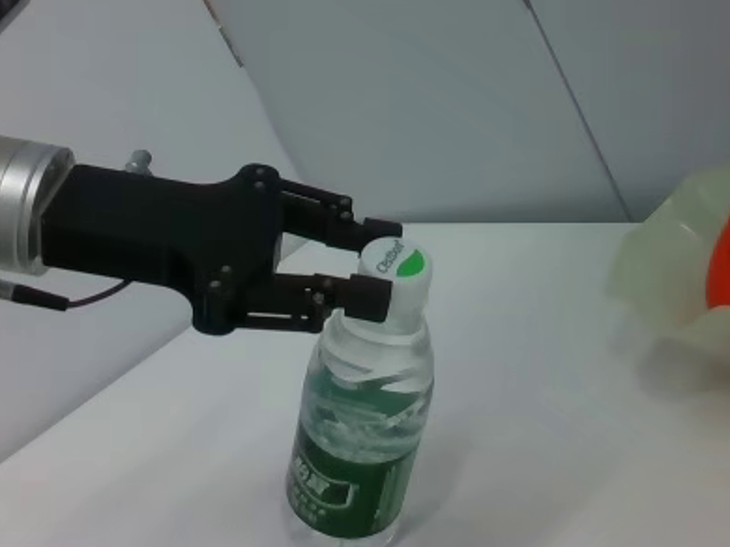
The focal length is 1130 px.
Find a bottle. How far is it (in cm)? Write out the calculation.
Position in the image: (369, 373)
Edges: (304, 391), (425, 419)
Size in pixels = √((425 - 304)² + (419 - 391)²) = 124 px
Physical size ≈ 5.5 cm
Depth = focal length × physical size / size in pixels = 1130 × 5.5 / 124 = 50.1 cm
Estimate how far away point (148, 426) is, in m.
0.878
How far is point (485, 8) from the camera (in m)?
0.831
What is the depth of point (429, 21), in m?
0.882
